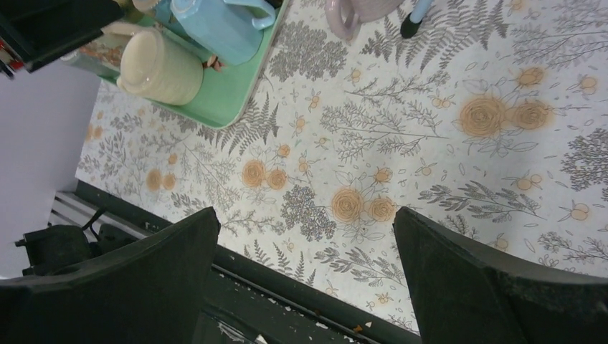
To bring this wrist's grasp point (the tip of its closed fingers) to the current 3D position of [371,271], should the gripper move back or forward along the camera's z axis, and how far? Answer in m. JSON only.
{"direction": "forward", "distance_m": 0.198}

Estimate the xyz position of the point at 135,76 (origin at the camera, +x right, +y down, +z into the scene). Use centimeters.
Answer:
(-25.2, -14.6, 45.2)

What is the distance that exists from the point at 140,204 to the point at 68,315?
551 millimetres

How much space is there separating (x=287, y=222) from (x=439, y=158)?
19.9cm

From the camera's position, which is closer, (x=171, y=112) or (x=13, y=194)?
(x=171, y=112)

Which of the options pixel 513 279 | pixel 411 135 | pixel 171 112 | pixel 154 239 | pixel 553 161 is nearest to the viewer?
pixel 513 279

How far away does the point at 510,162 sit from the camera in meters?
0.300

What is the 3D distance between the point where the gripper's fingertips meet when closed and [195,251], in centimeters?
5.3

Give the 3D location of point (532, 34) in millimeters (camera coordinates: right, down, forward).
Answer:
(225, -141, 305)

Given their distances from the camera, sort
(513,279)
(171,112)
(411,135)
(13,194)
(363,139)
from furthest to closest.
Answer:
(13,194)
(171,112)
(363,139)
(411,135)
(513,279)

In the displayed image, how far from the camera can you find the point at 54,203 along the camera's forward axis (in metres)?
0.685

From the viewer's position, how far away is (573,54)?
0.945 ft

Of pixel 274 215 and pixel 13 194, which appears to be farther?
pixel 13 194

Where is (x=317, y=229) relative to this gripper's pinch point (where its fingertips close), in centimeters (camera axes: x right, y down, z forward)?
(1.4, 4.9, 23.5)

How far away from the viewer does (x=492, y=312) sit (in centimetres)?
7.0

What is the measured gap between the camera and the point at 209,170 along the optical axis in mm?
480

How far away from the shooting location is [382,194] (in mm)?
353

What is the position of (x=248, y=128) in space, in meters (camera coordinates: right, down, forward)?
(-0.086, -0.069, 0.456)

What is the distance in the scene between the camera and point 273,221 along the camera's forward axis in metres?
0.415

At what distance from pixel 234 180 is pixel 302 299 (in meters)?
0.192

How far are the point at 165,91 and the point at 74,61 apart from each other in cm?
23.5

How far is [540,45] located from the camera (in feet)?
0.988

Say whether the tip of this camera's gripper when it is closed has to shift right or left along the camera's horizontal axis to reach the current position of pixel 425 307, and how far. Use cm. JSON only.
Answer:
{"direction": "right", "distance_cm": 4.3}

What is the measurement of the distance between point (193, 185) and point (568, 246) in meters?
0.469

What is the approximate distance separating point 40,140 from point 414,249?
2.613 ft

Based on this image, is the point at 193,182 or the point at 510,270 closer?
the point at 510,270

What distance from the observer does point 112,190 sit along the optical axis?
59.0 centimetres
